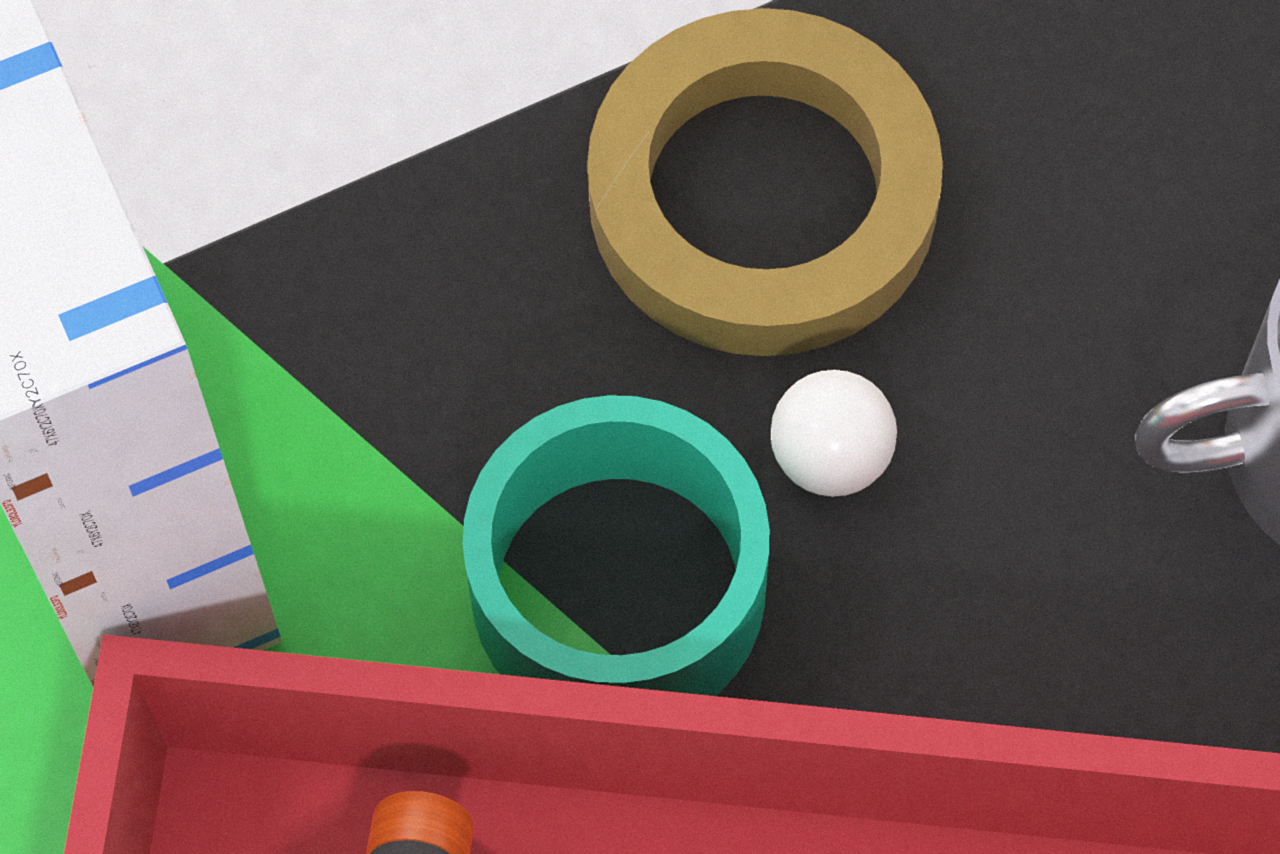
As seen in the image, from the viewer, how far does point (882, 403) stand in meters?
1.06

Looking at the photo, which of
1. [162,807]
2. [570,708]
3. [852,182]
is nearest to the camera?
[570,708]

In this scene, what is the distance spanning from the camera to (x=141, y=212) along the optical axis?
1.83 m

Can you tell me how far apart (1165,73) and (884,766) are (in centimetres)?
28.7

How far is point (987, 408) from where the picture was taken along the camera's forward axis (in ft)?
3.58

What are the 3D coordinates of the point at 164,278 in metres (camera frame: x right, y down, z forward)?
(-0.157, -0.049, 1.112)

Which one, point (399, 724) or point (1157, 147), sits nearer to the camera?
point (399, 724)

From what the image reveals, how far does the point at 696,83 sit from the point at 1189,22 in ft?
0.57

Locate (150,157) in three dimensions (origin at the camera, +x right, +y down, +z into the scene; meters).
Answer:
(-0.267, -0.147, 1.842)

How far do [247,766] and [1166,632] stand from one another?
291 millimetres

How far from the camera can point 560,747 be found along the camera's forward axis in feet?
3.29

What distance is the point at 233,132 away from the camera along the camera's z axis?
1.85 metres

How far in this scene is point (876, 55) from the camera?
1.11 m

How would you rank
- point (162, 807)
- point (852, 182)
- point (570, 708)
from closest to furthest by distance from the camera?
point (570, 708) → point (162, 807) → point (852, 182)

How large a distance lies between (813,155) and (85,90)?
0.82 meters

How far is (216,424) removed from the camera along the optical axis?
43.00 inches

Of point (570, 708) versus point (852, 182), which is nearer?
point (570, 708)

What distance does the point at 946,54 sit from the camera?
3.749 feet

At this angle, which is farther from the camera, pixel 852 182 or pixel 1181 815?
pixel 852 182

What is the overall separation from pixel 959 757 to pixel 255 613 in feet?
0.73

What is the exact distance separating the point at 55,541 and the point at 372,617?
0.547 feet

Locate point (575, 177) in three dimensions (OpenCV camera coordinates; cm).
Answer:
(-2.2, -8.3, 112.6)

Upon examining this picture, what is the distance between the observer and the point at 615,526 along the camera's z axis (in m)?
1.08
